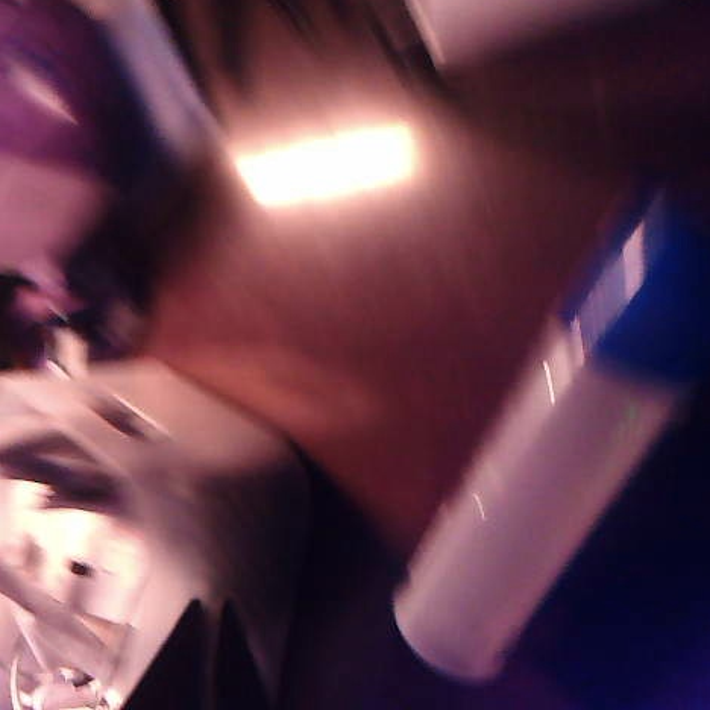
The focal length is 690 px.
Question: Which is more near to the fingers, the glue at 539,513 or the box at 235,499?
Answer: The glue.

